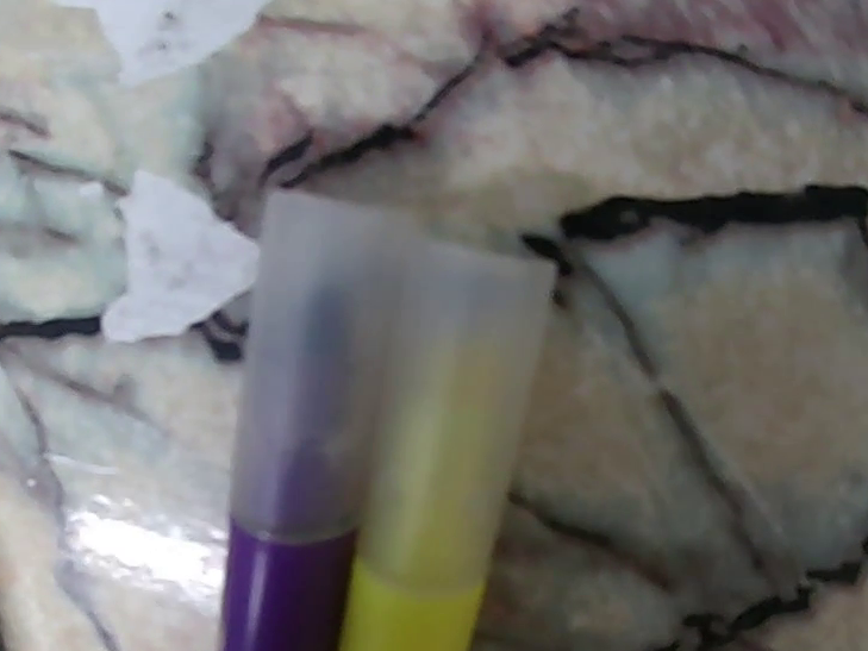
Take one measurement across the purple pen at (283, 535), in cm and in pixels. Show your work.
Real size ≈ 1.4 cm
Opposite edges: (229, 527), (354, 547)
Apparent size = √((354 − 229)² + (547 − 527)²) = 127 px
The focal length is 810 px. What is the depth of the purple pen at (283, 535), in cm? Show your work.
Depth = focal length × real size / apparent size = 810 × 1.4 / 127 = 8.9 cm
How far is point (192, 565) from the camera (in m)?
0.10
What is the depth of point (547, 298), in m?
0.08
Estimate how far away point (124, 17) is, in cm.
8.6
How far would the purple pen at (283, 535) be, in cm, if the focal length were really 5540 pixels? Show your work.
Depth = focal length × real size / apparent size = 5540 × 1.4 / 127 = 61.1 cm
